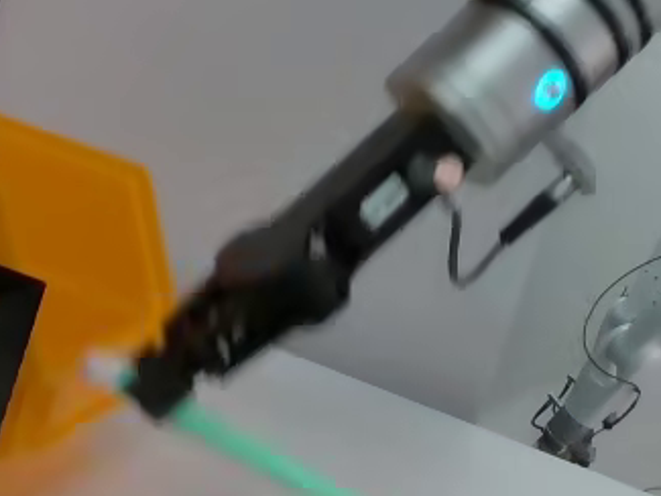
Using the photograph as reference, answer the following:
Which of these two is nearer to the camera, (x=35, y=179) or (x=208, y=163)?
(x=35, y=179)

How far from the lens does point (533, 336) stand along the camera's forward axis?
2642 millimetres

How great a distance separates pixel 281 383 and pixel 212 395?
0.070 m

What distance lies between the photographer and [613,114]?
2566 mm

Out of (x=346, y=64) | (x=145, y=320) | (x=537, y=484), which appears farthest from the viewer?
(x=346, y=64)

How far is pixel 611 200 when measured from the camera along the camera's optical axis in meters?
2.584

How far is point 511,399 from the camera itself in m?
2.670

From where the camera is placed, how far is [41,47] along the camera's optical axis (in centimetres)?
86.8

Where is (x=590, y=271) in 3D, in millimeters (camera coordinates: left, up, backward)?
(-545, -49, -2604)

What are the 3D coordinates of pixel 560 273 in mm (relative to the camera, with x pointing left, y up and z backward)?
(-484, -53, -2621)

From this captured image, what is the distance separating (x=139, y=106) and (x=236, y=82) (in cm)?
7.3

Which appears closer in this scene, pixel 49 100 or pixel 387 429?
pixel 387 429

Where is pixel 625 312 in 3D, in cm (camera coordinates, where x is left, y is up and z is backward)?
(-48.2, -10.4, -203.9)

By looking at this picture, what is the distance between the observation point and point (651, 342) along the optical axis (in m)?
1.968

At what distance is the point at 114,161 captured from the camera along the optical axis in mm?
548

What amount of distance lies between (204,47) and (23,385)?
0.453 meters

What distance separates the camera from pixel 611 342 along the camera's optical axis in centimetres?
201.4

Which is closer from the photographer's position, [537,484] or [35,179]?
[35,179]

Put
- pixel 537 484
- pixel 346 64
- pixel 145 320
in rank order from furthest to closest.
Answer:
pixel 346 64
pixel 537 484
pixel 145 320

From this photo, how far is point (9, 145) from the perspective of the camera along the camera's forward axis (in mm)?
554

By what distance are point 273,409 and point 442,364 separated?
0.196m

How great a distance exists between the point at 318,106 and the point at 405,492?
1.007 ft

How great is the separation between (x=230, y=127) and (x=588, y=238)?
186.3cm
